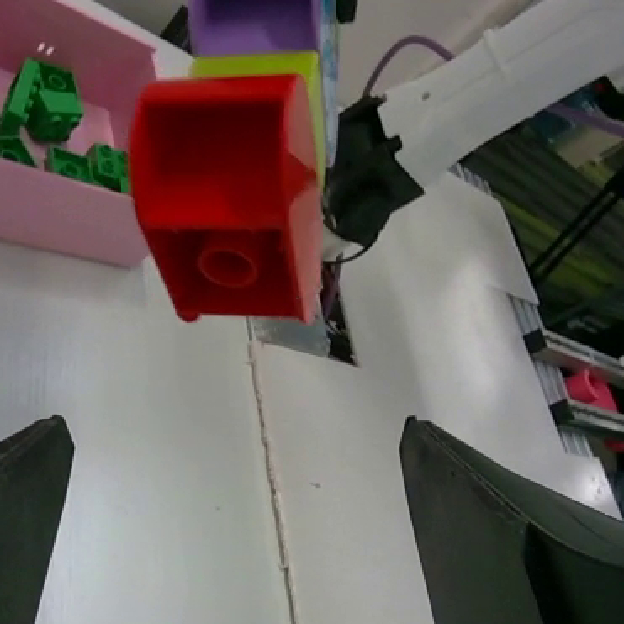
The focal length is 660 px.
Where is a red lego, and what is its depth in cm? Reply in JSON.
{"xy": [219, 147], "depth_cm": 13.0}
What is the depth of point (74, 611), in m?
0.359
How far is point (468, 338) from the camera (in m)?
0.802
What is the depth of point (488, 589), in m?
0.095
